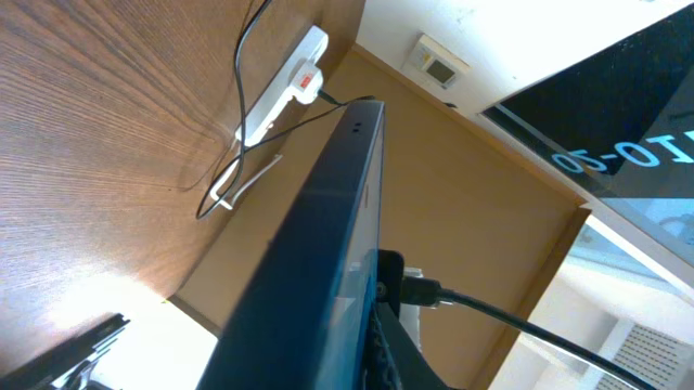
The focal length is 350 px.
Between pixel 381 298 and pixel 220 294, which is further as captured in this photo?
pixel 220 294

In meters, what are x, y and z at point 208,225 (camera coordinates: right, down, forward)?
(-0.284, 0.061, 0.719)

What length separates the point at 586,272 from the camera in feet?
5.38

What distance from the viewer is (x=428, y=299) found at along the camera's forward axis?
193 millimetres

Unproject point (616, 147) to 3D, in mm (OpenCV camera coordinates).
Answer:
(581, -104, 753)

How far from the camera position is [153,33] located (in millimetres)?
230

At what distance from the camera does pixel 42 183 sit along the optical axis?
0.23 m

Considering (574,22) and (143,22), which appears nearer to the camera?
(143,22)

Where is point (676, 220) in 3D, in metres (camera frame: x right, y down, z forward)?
(0.804, 0.060, 0.853)

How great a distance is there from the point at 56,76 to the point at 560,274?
2.38 m

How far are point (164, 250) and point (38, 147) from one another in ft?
1.25

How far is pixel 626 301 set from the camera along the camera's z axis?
1.68m

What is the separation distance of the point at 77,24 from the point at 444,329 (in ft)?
3.01

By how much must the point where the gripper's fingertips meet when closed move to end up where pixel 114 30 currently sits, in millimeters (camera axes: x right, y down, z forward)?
(-134, -129, 106)

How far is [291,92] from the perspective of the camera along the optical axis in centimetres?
52.6

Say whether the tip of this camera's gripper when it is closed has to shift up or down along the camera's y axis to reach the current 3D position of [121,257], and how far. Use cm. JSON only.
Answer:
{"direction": "down", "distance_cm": 3.9}

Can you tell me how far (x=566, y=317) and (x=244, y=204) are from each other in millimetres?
2136

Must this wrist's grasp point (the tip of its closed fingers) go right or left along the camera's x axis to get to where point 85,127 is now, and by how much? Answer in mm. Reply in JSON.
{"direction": "left", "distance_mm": 170}

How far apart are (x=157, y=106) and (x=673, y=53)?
0.66 meters

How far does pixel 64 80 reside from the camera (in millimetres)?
192

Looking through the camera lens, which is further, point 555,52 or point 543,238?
point 543,238

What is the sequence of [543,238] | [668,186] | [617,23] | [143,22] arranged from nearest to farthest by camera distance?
[143,22], [617,23], [668,186], [543,238]

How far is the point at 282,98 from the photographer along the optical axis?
52.0 centimetres

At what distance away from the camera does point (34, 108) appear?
0.18 m

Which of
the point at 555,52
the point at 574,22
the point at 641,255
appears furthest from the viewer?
the point at 641,255

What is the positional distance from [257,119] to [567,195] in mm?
842

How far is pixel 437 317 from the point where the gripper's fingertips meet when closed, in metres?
0.88
